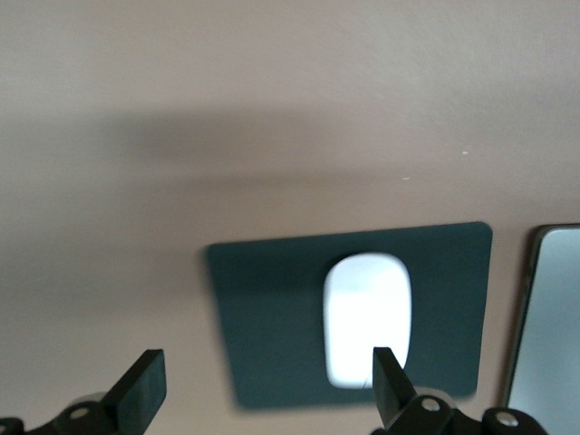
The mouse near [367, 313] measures 0.07 metres across.
